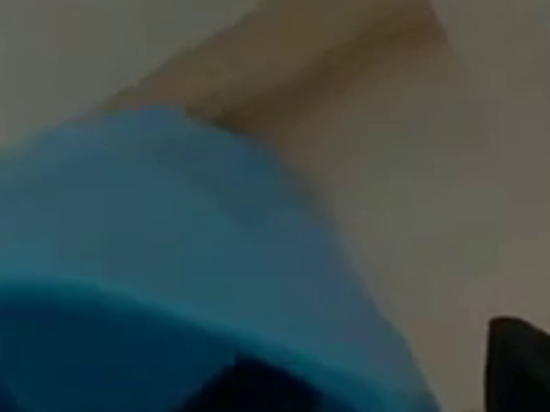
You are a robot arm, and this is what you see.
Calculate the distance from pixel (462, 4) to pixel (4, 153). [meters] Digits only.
0.085
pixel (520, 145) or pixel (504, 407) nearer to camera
pixel (504, 407)
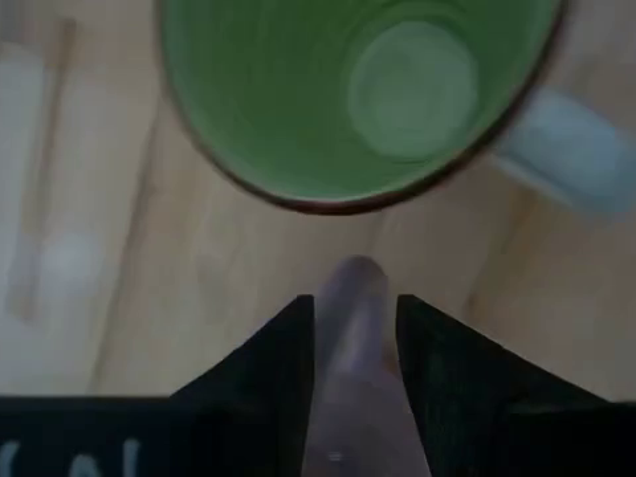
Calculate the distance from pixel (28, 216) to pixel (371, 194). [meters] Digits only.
0.274
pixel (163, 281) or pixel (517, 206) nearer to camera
pixel (517, 206)
